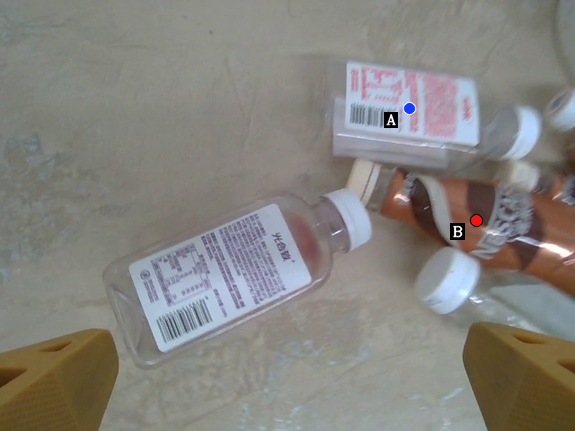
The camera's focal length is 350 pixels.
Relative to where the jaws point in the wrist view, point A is 3.3 centimetres up.
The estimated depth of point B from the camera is 21.2 centimetres.
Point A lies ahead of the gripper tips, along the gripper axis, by 17.0 centimetres.
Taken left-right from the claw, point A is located 8.1 centimetres to the right.
